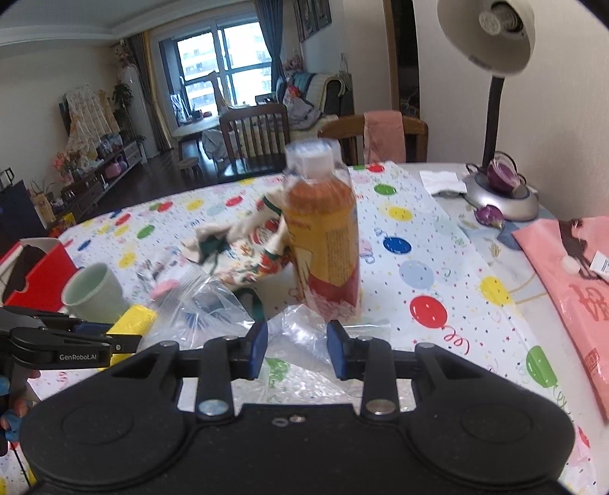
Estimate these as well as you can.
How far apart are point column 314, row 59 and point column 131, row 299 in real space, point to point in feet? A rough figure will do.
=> 11ft
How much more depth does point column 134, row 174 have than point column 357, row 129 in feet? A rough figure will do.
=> 9ft
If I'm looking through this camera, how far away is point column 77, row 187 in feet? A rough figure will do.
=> 8ft
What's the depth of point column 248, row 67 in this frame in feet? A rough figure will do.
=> 13ft
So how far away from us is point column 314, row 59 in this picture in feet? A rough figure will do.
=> 9ft
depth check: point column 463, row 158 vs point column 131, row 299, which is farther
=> point column 463, row 158
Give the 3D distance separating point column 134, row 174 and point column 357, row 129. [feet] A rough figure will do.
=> 12ft
